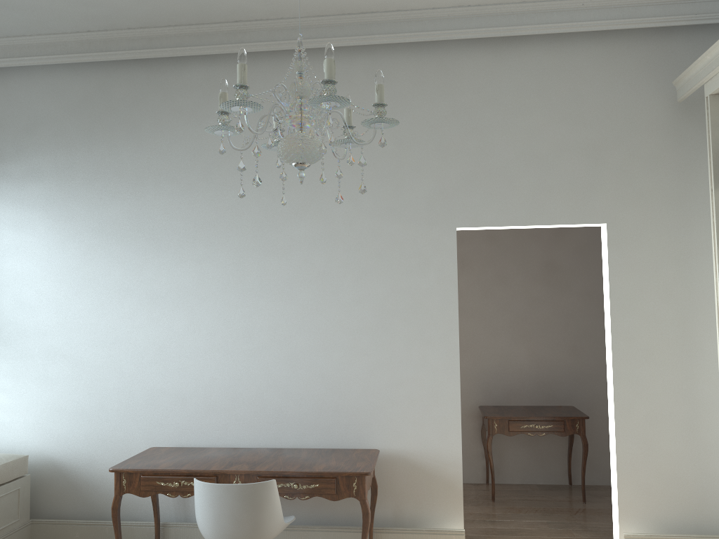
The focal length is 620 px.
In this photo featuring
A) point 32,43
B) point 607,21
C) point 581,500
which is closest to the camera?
point 607,21

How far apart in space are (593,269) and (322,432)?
9.37 feet

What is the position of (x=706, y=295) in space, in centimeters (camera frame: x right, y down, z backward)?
(205, 16, -369)

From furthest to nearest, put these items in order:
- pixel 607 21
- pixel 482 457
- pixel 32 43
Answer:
pixel 482 457 > pixel 32 43 > pixel 607 21

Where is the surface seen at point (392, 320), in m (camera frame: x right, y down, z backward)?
(0.21, 0.32, -3.88)

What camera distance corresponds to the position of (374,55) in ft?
13.1

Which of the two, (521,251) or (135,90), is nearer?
(135,90)

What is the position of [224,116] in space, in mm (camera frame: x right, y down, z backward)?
(-446, -506, -2054)

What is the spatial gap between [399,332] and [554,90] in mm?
1779

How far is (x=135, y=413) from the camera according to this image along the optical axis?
13.2 ft

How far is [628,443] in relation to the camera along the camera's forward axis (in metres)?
3.69

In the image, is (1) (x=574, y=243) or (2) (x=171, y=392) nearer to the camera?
(2) (x=171, y=392)

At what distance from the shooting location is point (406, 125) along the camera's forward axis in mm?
3951

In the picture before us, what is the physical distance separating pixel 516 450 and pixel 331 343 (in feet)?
7.63

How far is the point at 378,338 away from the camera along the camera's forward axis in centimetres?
388

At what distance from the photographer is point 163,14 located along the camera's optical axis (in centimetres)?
384

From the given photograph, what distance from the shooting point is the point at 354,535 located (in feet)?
12.3

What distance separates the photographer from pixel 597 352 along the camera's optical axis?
5.29m

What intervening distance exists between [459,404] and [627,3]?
2.61 metres

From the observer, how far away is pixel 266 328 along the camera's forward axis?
156 inches

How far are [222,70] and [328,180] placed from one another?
3.39 ft

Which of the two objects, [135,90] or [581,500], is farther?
[581,500]

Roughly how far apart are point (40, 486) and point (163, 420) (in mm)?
940
